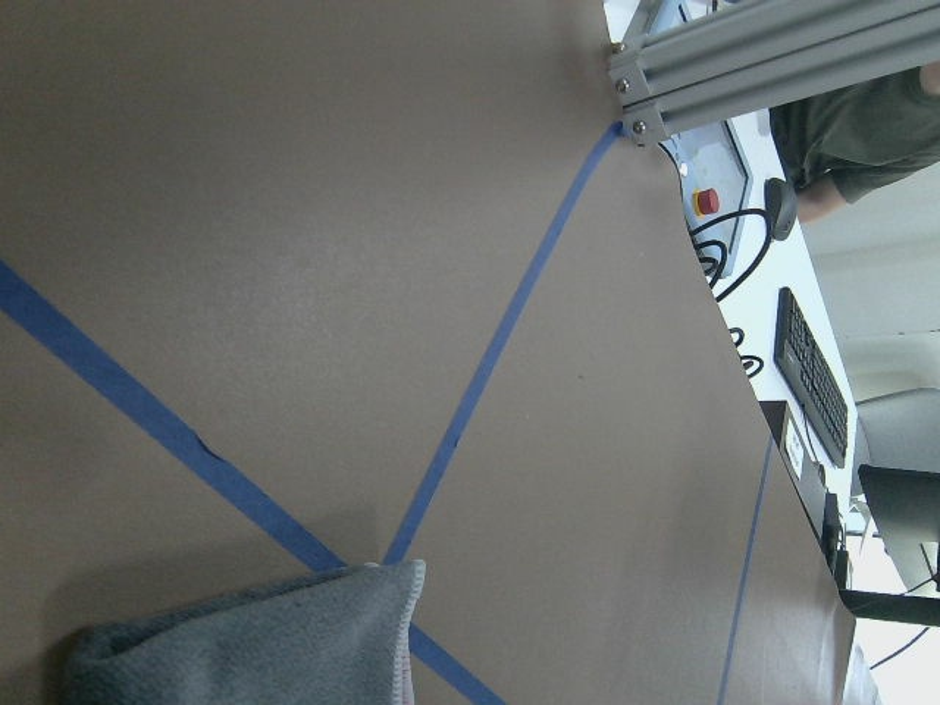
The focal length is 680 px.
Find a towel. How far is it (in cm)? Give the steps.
Position in the image: (309, 639)
Endpoints: (87, 633), (407, 633)
Apparent size = 407 − 87 = 320 px
Real size ≈ 11.4 cm
Depth = focal length × real size / apparent size = 680 × 11.4 / 320 = 24.2 cm
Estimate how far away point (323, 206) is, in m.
0.27
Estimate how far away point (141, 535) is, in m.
0.21
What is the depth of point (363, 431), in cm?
28.0
